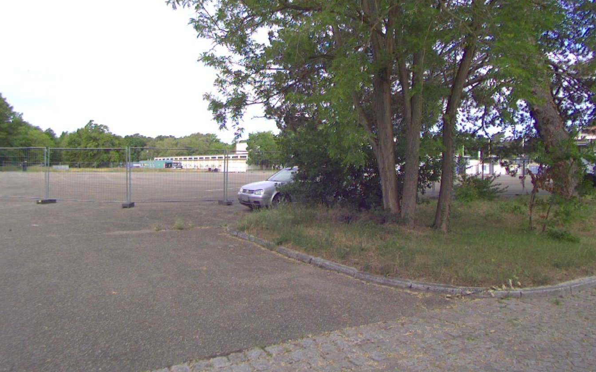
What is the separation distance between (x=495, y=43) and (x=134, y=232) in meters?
7.37

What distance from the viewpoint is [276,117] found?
1757cm

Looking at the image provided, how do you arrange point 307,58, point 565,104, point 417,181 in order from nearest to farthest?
point 307,58 < point 417,181 < point 565,104

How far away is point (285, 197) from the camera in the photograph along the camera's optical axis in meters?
12.1

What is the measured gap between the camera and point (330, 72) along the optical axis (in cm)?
574

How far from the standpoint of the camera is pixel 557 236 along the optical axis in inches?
331

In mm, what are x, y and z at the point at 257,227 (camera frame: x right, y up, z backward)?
(-869, -842, -9325)

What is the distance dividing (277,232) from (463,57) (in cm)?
521

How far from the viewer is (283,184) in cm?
1180

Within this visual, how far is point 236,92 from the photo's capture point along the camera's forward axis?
1144 cm

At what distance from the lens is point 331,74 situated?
5096mm

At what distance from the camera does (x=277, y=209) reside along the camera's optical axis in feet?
32.1

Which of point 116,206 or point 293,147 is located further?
point 116,206

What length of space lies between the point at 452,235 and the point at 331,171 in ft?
10.5

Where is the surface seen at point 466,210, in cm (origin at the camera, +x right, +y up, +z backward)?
(467, -65, -1295)

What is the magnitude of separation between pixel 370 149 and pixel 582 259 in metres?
4.27

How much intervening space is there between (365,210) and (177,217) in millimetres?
4645

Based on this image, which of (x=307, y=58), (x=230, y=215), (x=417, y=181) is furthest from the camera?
(x=230, y=215)

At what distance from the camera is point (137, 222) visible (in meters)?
10.6

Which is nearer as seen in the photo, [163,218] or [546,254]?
[546,254]

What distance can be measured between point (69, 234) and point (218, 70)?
5159 mm

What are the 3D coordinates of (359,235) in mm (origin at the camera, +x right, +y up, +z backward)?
(1070, -829, -7979)

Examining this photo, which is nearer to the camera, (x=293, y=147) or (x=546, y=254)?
(x=546, y=254)
